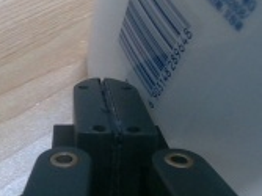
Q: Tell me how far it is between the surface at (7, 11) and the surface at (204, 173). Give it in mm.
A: 130 millimetres
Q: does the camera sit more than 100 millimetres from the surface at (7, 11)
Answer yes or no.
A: Yes
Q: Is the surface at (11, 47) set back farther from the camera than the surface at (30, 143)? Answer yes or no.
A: Yes
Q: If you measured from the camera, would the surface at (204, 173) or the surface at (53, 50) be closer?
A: The surface at (204, 173)
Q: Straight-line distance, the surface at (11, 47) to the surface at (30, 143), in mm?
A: 49 millimetres
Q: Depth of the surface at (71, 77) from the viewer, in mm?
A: 150 millimetres
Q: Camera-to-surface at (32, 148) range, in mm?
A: 130 millimetres
